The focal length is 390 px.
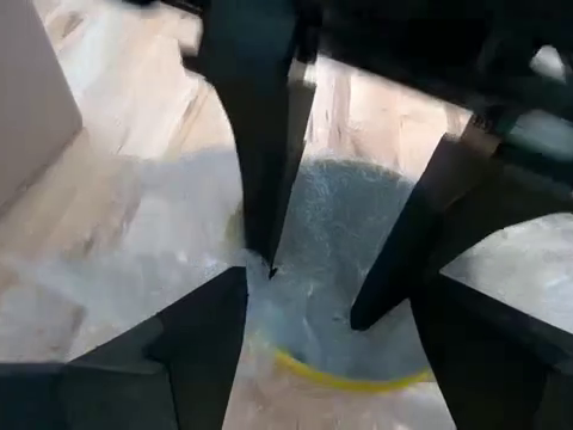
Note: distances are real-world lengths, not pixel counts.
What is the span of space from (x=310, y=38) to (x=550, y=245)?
0.885 ft

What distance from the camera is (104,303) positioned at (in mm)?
219

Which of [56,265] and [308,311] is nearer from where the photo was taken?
[308,311]

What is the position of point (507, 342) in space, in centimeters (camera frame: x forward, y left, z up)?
(6.3, -3.7, -2.1)

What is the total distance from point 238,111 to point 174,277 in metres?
0.146

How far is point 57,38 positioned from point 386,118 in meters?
0.323

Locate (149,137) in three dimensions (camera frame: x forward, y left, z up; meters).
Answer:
(0.307, 0.107, 0.060)

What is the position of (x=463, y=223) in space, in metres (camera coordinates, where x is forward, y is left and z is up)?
(0.112, -0.052, -0.003)

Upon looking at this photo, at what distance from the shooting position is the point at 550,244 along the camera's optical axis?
0.284 metres

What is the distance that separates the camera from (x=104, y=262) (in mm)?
235

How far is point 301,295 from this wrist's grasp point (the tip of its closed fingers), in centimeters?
4.8

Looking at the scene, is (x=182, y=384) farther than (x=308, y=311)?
No

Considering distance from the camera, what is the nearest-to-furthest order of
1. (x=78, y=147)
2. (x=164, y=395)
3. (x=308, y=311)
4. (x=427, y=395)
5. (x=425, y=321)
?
1. (x=164, y=395)
2. (x=425, y=321)
3. (x=308, y=311)
4. (x=427, y=395)
5. (x=78, y=147)

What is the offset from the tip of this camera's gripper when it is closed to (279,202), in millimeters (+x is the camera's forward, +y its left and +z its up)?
(27, 15, 25)

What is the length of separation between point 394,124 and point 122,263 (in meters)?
0.255

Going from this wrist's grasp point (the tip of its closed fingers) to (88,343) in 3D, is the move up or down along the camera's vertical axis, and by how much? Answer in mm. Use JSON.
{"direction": "down", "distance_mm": 47}

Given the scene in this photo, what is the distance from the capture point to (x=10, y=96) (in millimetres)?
223

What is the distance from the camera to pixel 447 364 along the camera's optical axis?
0.083 m

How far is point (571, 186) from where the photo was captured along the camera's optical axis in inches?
3.91

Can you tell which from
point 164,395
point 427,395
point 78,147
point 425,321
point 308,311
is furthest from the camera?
point 78,147

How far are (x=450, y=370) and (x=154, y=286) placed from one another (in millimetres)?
189

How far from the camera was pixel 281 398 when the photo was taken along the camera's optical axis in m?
0.197

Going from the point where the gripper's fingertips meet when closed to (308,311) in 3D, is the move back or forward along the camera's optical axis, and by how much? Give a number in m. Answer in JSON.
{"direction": "forward", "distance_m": 0.042}

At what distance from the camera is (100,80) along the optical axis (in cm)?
34.4

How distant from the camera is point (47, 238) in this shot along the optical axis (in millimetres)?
245

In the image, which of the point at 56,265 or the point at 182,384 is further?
the point at 56,265

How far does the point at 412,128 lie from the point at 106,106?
26.5 cm
